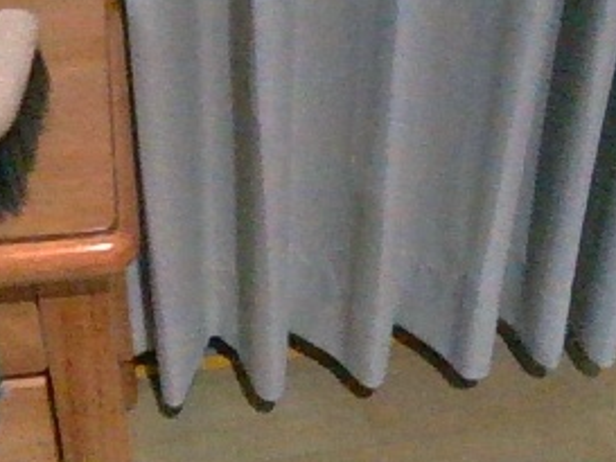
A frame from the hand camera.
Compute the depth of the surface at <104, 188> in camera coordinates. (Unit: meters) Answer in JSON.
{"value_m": 0.462}

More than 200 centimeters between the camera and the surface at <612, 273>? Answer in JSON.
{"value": false}

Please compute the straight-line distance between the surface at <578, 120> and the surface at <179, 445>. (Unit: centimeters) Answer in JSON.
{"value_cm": 54.2}

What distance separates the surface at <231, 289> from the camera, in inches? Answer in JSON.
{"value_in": 39.7}

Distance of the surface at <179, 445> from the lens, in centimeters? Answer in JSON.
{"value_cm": 99.3}

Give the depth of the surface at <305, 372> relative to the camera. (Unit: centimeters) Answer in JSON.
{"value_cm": 107.6}

